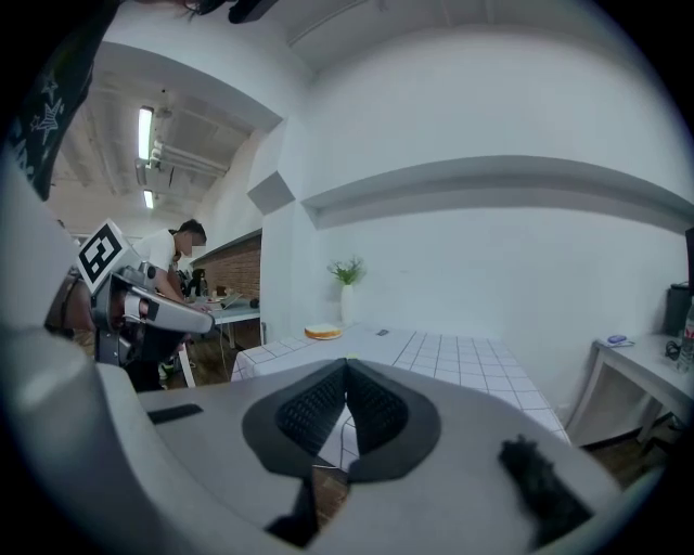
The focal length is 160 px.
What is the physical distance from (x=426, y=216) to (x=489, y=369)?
0.599 meters

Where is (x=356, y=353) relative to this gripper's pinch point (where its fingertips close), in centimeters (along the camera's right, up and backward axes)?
(3.3, -21.1, -40.7)

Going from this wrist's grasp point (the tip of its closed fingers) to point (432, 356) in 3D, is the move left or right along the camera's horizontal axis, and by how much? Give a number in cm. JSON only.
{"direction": "right", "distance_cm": 28.4}

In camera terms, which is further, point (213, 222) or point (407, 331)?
point (213, 222)

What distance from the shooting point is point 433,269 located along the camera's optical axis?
0.628 meters

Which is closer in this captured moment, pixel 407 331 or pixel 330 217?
pixel 407 331

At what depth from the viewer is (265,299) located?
0.937m

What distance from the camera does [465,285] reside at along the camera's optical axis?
0.557 metres

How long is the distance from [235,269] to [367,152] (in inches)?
64.82

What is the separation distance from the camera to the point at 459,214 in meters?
0.563

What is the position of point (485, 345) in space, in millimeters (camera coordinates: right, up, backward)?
(511, -264, -479)

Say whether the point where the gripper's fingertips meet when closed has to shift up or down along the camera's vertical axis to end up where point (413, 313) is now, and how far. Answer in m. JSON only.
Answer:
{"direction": "down", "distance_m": 0.117}

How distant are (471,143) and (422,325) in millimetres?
748

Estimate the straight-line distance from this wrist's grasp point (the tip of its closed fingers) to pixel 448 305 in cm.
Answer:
63.9

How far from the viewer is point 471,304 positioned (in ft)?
1.787

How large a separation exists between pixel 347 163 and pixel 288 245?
0.504 m

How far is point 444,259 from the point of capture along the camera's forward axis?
60.4 cm

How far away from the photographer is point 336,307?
896mm

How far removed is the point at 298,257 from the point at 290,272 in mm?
124

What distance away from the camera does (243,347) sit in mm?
1477

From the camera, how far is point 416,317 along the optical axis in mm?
663

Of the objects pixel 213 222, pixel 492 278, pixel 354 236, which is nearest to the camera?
pixel 492 278

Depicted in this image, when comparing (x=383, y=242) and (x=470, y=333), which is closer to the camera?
(x=470, y=333)

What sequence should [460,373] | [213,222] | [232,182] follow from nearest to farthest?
[460,373] < [232,182] < [213,222]

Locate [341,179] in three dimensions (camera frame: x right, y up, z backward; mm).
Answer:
(-35, 452, -709)

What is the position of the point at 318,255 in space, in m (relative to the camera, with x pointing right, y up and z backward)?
(-0.182, 0.118, -0.972)

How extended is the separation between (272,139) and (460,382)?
142.6 centimetres
